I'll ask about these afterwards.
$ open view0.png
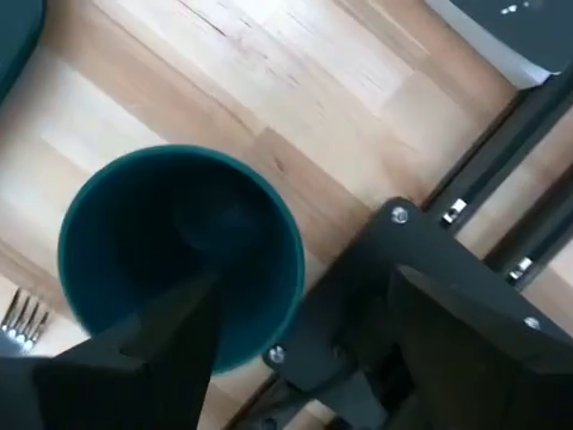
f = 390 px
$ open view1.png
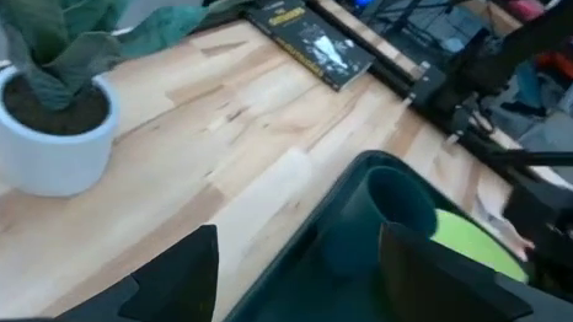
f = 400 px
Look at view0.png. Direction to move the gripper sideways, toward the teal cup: left.
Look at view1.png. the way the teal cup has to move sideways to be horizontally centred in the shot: left.
